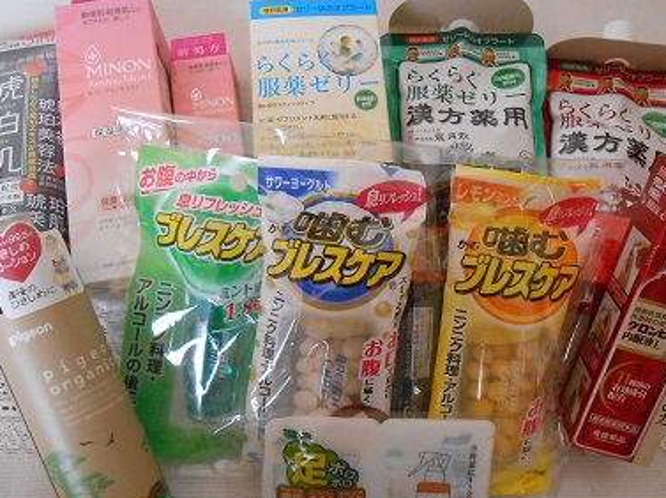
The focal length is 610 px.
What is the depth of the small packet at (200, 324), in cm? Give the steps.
Edges: (206, 153), (181, 465)
Physical span ≈ 15.9 cm
Span in the image = √((206 − 181)² + (465 − 153)²) = 313 px
Depth = focal length × physical span / span in the image = 610 × 15.9 / 313 = 31.0 cm
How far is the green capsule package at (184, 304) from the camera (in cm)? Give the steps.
Edges: (204, 152), (180, 463)
Physical span ≈ 15.8 cm
Span in the image = √((204 − 180)² + (463 − 152)²) = 312 px
Depth = focal length × physical span / span in the image = 610 × 15.8 / 312 = 30.9 cm
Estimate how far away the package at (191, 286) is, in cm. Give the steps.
Edges: (205, 151), (179, 464)
Physical span ≈ 15.9 cm
Span in the image = √((205 − 179)² + (464 − 151)²) = 314 px
Depth = focal length × physical span / span in the image = 610 × 15.9 / 314 = 30.9 cm
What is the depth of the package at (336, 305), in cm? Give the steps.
Edges: (270, 156), (257, 455)
Physical span ≈ 14.6 cm
Span in the image = √((270 − 257)² + (455 − 156)²) = 299 px
Depth = focal length × physical span / span in the image = 610 × 14.6 / 299 = 29.8 cm
